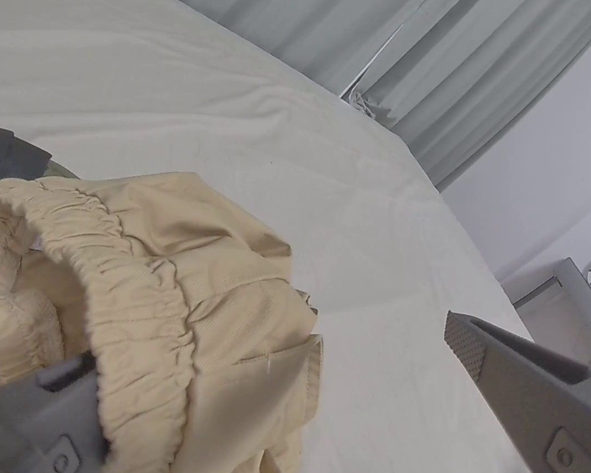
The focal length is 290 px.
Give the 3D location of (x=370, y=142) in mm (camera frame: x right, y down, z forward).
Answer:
(289, -351, 1027)

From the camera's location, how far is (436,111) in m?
1.48

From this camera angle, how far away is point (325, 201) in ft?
1.70

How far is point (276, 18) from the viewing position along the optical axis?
2.808 ft

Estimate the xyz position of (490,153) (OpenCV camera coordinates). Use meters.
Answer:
(1.502, -0.584, 1.858)

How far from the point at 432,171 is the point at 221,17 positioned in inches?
67.32

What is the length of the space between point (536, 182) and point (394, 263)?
198.1 centimetres

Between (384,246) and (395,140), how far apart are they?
1.08m

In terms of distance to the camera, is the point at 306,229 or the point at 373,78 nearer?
the point at 306,229

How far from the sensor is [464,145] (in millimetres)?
1759

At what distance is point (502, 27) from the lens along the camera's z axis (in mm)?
1024

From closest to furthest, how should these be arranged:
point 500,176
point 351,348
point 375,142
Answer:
point 351,348, point 375,142, point 500,176

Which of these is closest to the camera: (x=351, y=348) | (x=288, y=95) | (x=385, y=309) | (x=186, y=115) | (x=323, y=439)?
(x=323, y=439)

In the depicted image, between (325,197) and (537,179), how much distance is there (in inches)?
82.04

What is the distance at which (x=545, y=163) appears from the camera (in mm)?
1608

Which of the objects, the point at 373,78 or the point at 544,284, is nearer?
the point at 373,78

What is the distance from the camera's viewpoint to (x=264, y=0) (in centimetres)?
78.9

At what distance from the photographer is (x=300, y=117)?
0.70 meters

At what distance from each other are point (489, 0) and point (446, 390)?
1520mm

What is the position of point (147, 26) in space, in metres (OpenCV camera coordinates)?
(-0.326, -0.431, 0.465)

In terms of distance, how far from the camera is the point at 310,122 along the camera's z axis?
0.73 meters

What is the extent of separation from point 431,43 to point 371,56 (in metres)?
0.31

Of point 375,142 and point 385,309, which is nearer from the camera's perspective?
point 385,309
